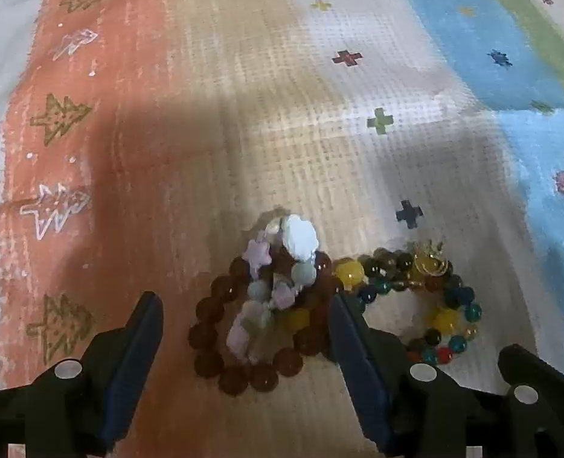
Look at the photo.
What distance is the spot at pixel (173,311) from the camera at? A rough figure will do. The spot at pixel (173,311) sits about 17 cm away.
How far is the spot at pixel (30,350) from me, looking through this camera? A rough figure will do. Depth: 15 cm.
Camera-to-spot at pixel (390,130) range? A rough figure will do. 21 cm, roughly.
